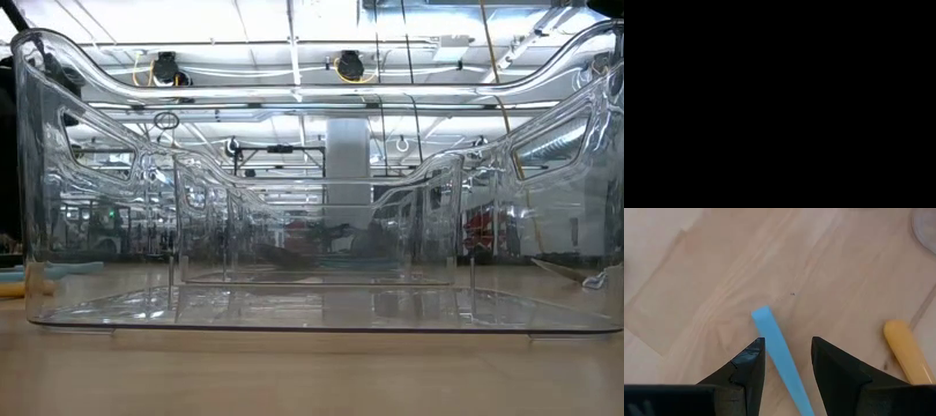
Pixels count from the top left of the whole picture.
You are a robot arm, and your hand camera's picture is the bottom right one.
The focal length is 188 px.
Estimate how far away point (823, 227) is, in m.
0.15
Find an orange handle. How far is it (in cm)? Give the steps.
Pixel: (908, 349)
Opposite edges: (896, 359), (920, 347)
Size in pixels = √((920 - 896)² + (359 - 347)²) = 27 px
Real size ≈ 2.0 cm
Depth = focal length × real size / size in pixels = 188 × 2.0 / 27 = 13.9 cm
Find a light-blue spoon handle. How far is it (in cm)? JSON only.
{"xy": [778, 353], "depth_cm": 14.4}
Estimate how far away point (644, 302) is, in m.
0.15
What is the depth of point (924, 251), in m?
0.15
